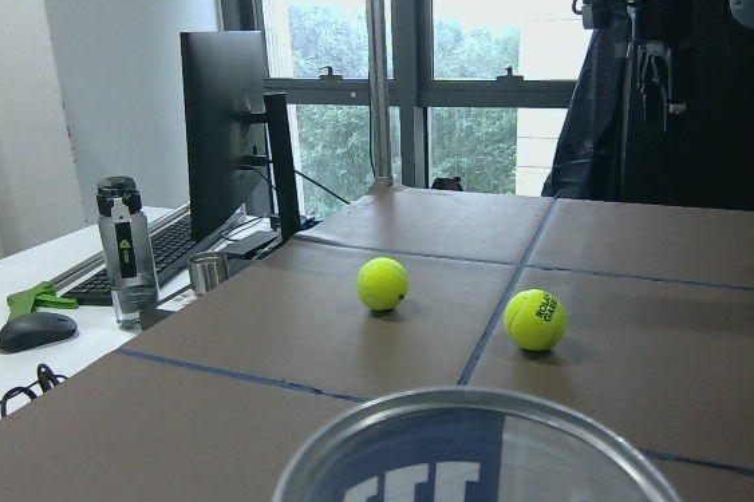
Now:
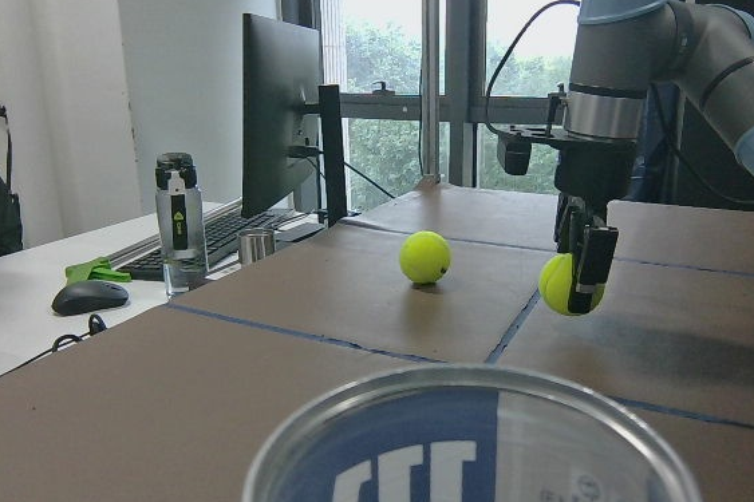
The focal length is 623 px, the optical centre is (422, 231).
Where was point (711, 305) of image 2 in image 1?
[662, 322]
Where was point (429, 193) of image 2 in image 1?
[382, 198]
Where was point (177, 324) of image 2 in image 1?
[132, 375]
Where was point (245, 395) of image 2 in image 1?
[208, 459]
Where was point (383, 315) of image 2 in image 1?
[344, 351]
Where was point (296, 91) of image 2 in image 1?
[241, 102]
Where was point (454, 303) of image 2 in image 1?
[414, 332]
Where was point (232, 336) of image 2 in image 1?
[190, 386]
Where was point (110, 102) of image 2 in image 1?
[42, 100]
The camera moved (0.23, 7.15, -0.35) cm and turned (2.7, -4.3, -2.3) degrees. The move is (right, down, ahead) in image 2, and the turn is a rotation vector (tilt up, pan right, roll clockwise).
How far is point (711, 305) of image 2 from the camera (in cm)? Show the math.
In image 1: (662, 322)
Lens distortion: small
Corrected for the turn = (662, 322) rotated by (-2.7, 4.3, 2.3) degrees = (715, 367)
Shift in y = 367 - 305 = 62 px
Pixels from centre = 367 - 231 = 136 px
Depth = (focal length * move down - pixels from centre * move ahead) / shift = (623 * 7.15 - 136 * (-0.35)) / 62 = (4454.45 - (-47.6)) / 62 = 4502.05 / 62 = 72.6 cm
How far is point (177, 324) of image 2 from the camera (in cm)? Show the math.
In image 1: (132, 375)
Lens distortion: small
Corrected for the turn = (132, 375) rotated by (-2.7, 4.3, 2.3) degrees = (178, 391)
Shift in y = 391 - 324 = 67 px
Pixels from centre = 391 - 231 = 160 px
Depth = (focal length * move down - pixels from centre * move ahead) / shift = (623 * 7.15 - 160 * (-0.35)) / 67 = (4454.45 - (-56)) / 67 = 4510.45 / 67 = 67.3 cm
